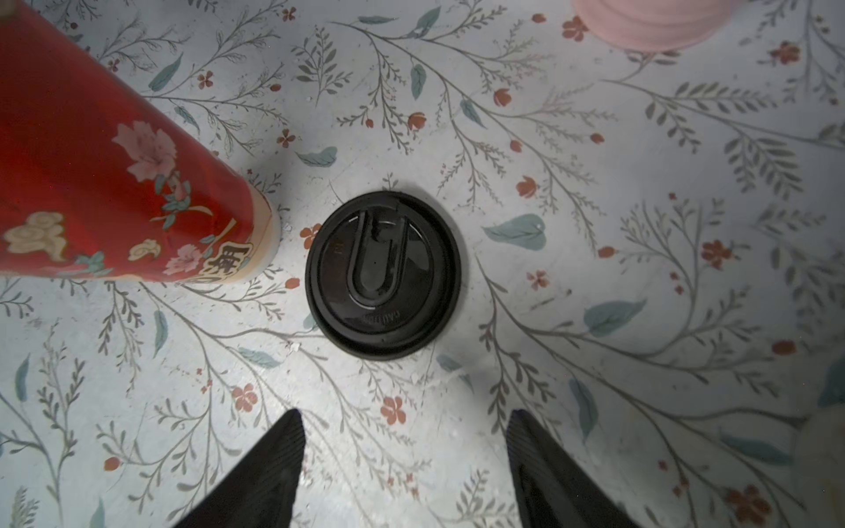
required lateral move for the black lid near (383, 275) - left
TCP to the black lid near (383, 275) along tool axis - 3 in
